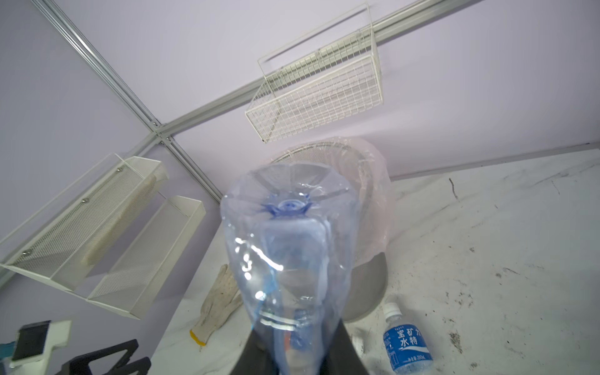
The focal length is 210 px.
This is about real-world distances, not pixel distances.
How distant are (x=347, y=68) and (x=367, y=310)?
495 mm

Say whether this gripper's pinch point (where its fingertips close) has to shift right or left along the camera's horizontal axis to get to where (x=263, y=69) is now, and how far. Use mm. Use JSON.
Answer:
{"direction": "left", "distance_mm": 84}

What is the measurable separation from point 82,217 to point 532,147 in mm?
1155

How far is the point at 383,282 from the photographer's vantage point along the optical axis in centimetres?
44.2

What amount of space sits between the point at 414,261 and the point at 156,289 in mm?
652

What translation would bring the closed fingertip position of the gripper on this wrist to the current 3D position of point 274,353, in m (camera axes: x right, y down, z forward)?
(-0.005, -0.004, -0.033)

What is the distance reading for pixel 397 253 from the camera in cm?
49.8

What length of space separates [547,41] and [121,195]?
3.435 ft

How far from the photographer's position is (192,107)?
67.5 cm

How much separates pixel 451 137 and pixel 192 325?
87.5 centimetres

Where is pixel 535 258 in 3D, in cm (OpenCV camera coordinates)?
(43.6, 13.2, 38.4)

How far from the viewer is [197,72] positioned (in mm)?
591

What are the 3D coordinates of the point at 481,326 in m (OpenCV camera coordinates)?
(0.315, 0.230, 0.358)

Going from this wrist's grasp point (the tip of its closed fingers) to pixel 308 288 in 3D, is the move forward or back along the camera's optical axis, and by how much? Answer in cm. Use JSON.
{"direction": "back", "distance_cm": 2.0}

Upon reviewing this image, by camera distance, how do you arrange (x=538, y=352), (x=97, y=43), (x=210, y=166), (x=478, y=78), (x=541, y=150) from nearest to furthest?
(x=538, y=352) < (x=478, y=78) < (x=541, y=150) < (x=97, y=43) < (x=210, y=166)

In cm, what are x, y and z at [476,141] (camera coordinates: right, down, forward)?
(46.9, -9.8, 54.9)

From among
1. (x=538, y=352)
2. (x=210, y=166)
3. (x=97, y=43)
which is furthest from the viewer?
(x=210, y=166)

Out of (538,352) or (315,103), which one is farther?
(315,103)

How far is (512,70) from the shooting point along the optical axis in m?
0.43

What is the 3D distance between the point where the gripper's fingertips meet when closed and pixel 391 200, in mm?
242

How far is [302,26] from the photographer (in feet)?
1.50

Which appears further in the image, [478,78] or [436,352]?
[478,78]

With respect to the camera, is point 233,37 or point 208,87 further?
point 208,87

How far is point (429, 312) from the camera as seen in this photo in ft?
1.31

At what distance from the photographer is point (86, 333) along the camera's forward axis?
0.53 meters

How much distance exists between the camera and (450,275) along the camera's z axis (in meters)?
0.42

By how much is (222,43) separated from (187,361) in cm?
76.5
